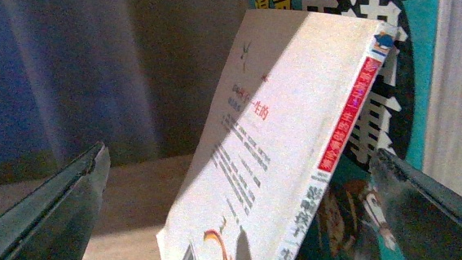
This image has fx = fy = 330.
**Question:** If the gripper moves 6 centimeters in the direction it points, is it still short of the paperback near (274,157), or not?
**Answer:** no

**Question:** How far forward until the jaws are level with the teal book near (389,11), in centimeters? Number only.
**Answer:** 4.6

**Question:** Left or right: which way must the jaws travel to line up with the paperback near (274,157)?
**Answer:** right

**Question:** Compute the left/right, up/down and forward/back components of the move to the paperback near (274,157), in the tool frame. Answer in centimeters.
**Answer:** right by 2.2 / down by 3.7 / forward by 4.1

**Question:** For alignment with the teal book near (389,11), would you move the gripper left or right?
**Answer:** right

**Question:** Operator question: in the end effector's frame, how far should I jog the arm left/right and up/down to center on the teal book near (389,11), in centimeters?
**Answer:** right by 6.1 / up by 3.3

